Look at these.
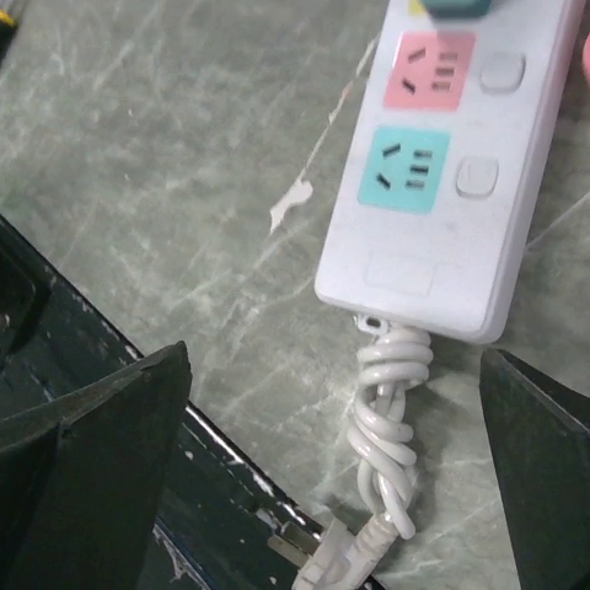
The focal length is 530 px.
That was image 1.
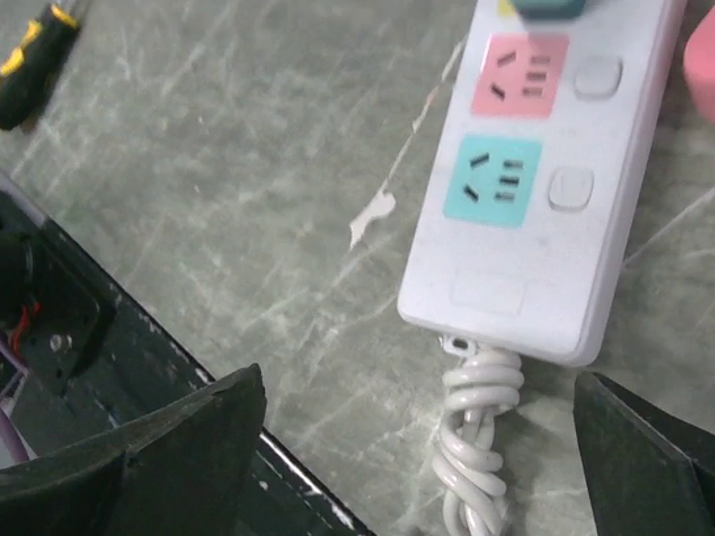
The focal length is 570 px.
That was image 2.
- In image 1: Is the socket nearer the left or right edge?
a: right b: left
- a
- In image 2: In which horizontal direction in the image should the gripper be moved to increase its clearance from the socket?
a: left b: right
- a
